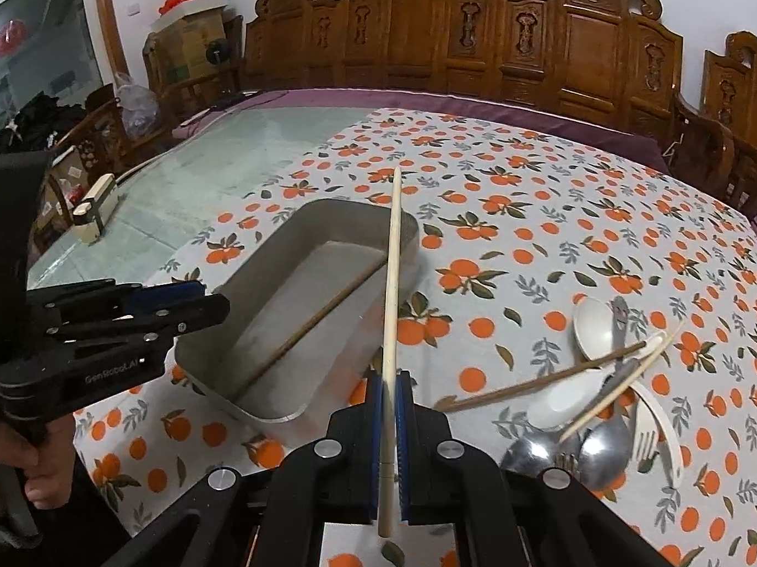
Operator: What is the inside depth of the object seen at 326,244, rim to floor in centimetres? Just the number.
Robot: 4.9
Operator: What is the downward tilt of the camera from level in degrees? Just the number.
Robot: 45
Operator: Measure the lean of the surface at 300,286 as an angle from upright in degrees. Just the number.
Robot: 89
